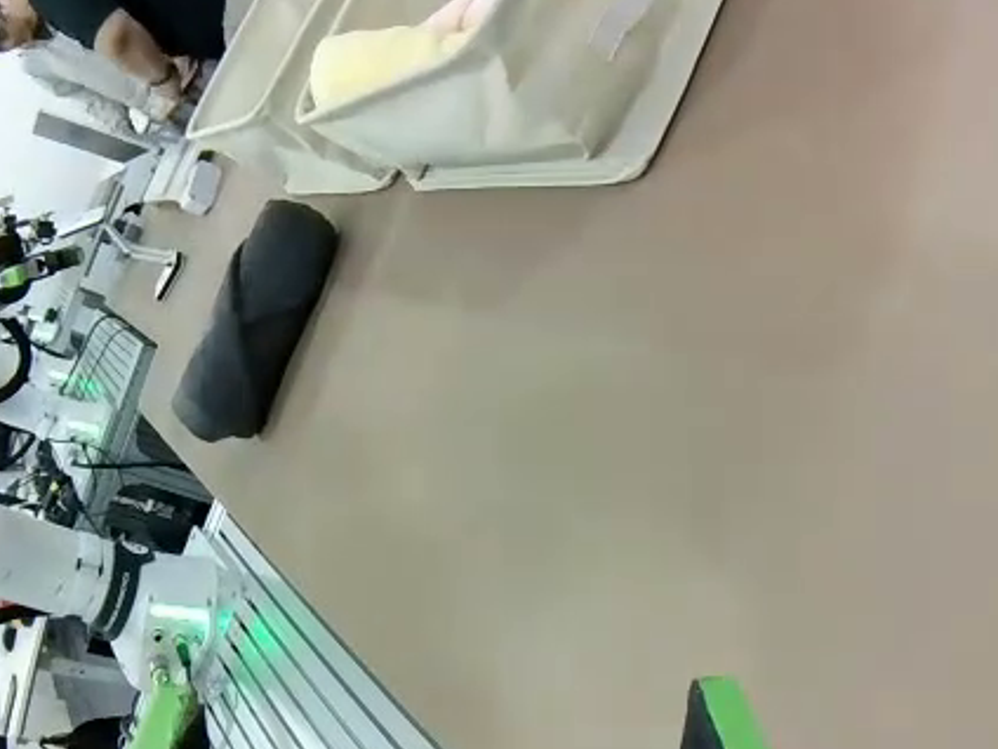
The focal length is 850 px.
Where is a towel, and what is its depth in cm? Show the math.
Location: (253, 316)
Edges: (206, 441), (307, 205)
Apparent span = √((307 − 206)² + (441 − 205)²) = 257 px
True span ≈ 22.8 cm
Distance from the camera = focal length × true span / apparent span = 850 × 22.8 / 257 = 75.4 cm
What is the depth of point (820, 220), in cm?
34.2
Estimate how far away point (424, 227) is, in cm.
62.2
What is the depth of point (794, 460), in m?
0.324
